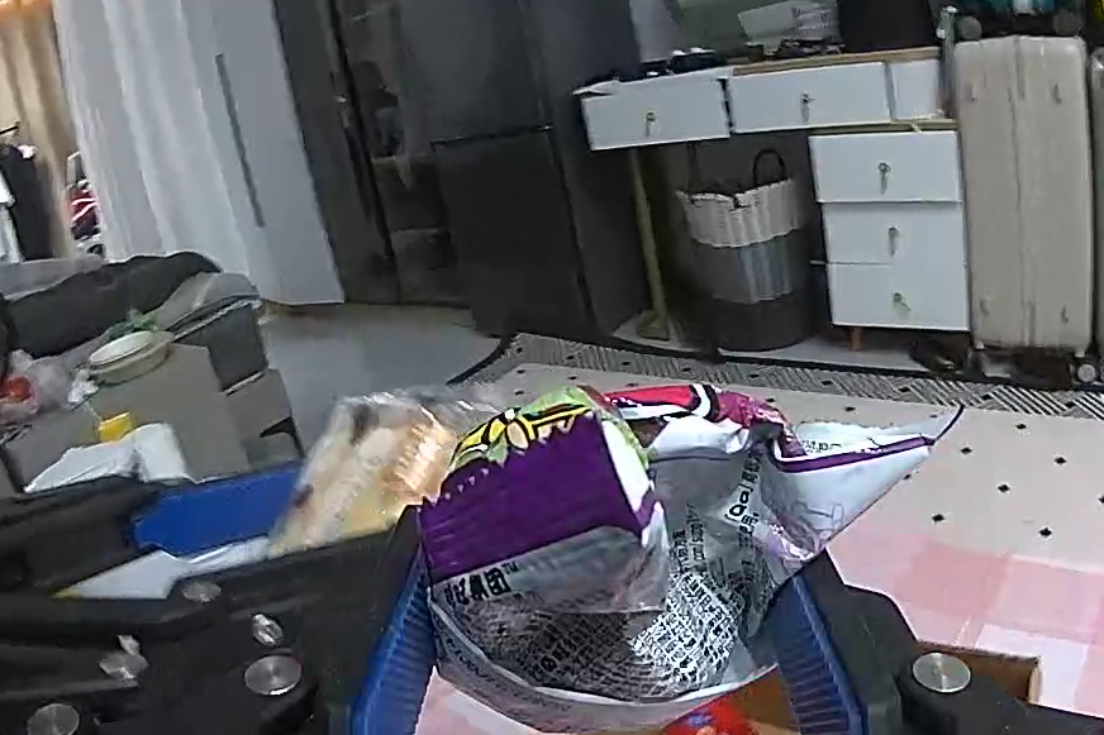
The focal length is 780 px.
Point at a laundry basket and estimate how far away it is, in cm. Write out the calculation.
Pixel: (746, 234)
Edges: (738, 186), (768, 347)
Apparent span = sqrt((768 - 738)**2 + (347 - 186)**2) = 164 px
Actual span ~ 51.1 cm
Distance from the camera = focal length * actual span / apparent span = 780 * 51.1 / 164 = 243.0 cm
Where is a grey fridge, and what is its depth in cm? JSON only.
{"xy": [514, 6], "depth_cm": 242.1}
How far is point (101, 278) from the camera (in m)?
2.03
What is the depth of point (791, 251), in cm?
231.3
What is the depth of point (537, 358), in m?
2.73
